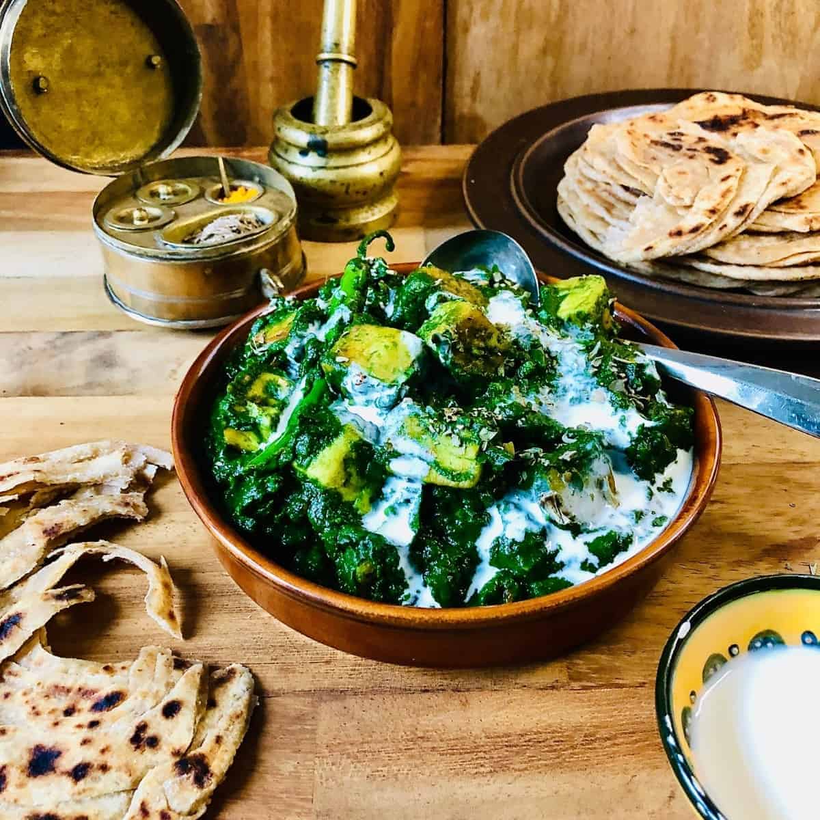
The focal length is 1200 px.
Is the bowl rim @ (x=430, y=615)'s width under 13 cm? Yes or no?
no
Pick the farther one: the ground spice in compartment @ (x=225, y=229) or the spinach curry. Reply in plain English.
Of the ground spice in compartment @ (x=225, y=229) and the spinach curry, the camera is farther from the ground spice in compartment.
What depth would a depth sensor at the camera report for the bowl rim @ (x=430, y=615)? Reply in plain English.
The camera sees the bowl rim @ (x=430, y=615) at a depth of 39.1 cm.
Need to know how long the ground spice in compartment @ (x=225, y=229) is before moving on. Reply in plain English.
End to end, the ground spice in compartment @ (x=225, y=229) spans about 4.0 cm.
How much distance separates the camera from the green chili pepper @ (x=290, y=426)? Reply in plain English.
The camera depth at the green chili pepper @ (x=290, y=426) is 44.6 cm.
